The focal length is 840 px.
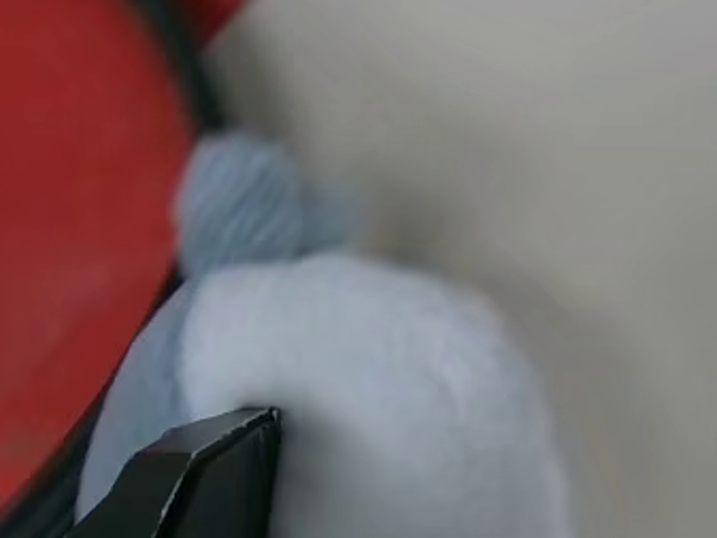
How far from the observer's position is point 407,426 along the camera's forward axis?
9.4cm

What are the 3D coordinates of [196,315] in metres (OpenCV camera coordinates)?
(-0.020, 0.006, 0.106)

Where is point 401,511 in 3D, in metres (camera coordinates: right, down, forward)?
(0.005, 0.027, 0.093)

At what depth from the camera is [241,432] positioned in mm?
88

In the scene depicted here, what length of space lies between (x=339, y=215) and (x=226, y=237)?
18mm

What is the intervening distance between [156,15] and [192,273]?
0.088m

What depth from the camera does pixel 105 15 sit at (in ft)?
0.598

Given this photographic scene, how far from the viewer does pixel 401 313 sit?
0.099m

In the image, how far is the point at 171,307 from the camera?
111 mm

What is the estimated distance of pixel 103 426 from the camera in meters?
0.114

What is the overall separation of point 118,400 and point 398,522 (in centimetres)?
4.3

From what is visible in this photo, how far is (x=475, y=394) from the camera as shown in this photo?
3.76 inches

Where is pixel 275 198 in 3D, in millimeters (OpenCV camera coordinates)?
(-11, -9, 113)

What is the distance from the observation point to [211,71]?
18.0 cm

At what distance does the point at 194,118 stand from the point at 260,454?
0.100m

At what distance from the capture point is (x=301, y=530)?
9.4cm
